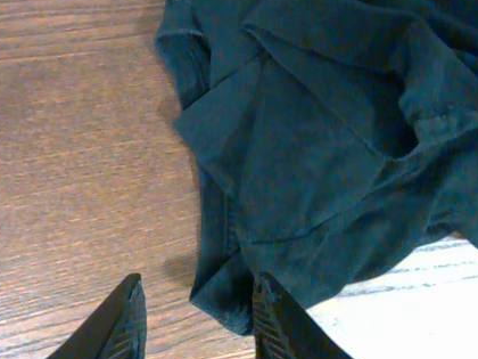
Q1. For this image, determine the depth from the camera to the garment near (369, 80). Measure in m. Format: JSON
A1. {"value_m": 0.205}

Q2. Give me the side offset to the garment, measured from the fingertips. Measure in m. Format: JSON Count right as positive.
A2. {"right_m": 0.093}

